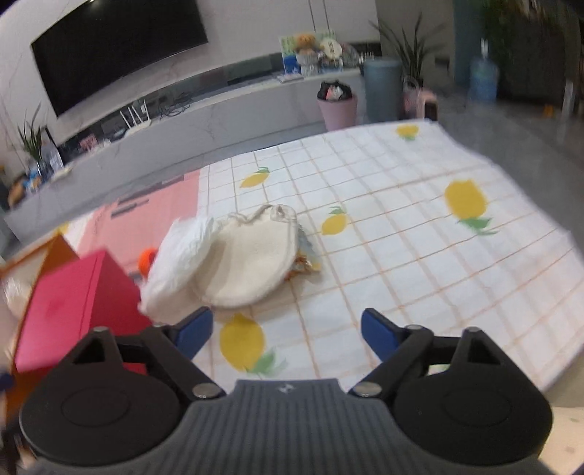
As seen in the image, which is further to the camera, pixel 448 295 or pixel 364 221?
pixel 364 221

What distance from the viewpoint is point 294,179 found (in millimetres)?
434

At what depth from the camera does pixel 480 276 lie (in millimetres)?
245

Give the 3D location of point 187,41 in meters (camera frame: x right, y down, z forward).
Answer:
(-0.602, -1.208, 1.202)

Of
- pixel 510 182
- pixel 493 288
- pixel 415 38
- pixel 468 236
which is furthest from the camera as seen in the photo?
pixel 415 38

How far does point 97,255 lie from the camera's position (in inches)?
8.19

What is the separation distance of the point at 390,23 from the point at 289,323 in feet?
6.962

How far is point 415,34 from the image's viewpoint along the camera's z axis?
1.308m

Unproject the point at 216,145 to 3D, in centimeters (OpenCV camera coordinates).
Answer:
(-44.5, -61.5, 157.4)

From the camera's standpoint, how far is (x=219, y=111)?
1.427 m

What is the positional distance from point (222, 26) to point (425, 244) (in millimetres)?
1753

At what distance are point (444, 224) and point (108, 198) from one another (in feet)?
6.113

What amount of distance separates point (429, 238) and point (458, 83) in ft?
7.949

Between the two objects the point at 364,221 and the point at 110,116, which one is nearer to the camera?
the point at 364,221

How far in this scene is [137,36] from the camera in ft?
3.535

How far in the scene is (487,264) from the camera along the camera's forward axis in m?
0.252

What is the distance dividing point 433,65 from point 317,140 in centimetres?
201.7

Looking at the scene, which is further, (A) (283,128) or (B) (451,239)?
(A) (283,128)

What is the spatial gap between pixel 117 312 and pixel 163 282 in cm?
5.2

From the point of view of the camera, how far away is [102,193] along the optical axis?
1.565 m

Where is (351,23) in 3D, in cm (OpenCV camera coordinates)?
(42.7, -149.9, 136.2)

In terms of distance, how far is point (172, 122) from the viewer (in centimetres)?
140.0

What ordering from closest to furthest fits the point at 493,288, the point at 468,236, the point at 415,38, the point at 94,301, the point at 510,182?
1. the point at 94,301
2. the point at 493,288
3. the point at 468,236
4. the point at 510,182
5. the point at 415,38
